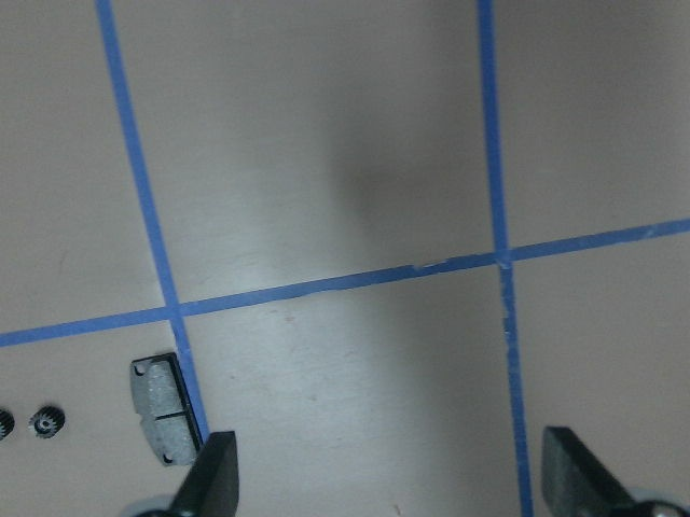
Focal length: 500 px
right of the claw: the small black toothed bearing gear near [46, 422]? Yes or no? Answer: no
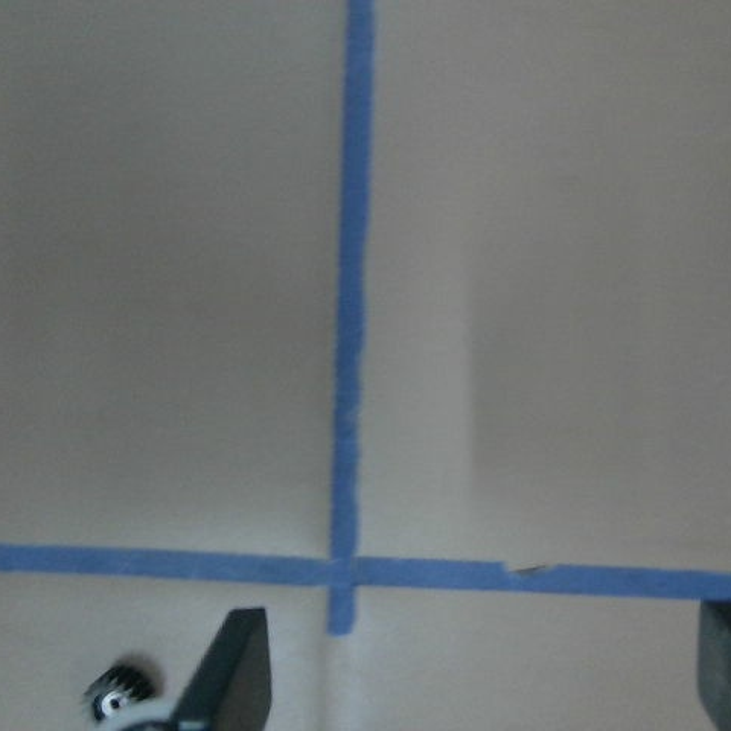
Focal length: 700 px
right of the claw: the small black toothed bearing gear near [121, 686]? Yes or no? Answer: no
